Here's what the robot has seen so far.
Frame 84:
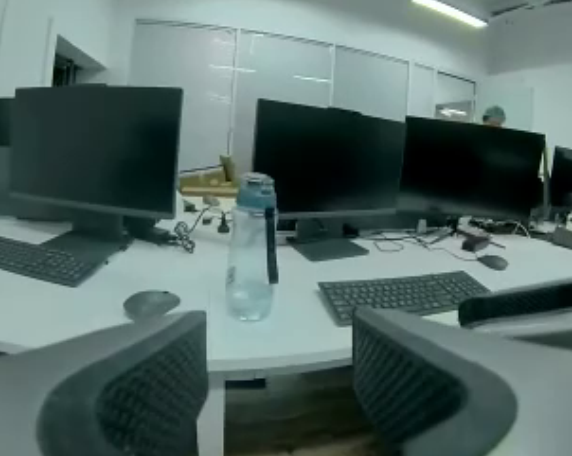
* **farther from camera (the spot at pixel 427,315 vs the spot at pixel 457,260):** the spot at pixel 457,260
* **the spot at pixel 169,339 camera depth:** 0.08 meters
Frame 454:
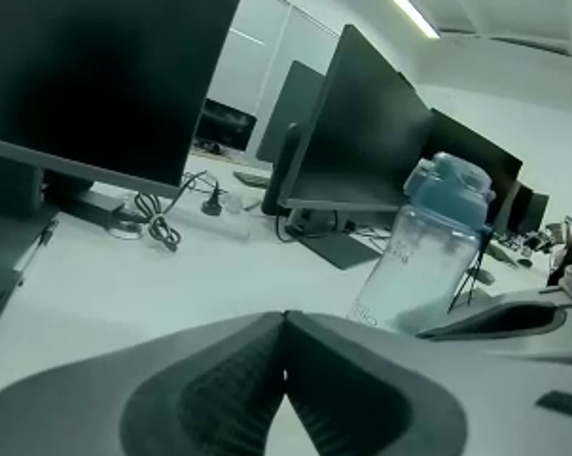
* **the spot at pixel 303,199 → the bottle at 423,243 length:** 0.29 meters
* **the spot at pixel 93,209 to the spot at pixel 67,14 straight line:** 0.29 meters
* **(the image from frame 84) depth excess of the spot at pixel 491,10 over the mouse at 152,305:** 2.62 meters
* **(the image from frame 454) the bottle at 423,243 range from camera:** 0.23 meters
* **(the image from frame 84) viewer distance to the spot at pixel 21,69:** 1.15 meters
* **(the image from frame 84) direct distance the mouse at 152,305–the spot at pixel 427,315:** 0.52 meters
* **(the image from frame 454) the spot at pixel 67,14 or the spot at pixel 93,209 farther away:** the spot at pixel 93,209
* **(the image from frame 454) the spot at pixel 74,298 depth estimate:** 0.26 meters
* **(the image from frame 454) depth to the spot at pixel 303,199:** 0.50 meters
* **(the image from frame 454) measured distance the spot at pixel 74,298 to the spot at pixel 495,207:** 1.39 meters
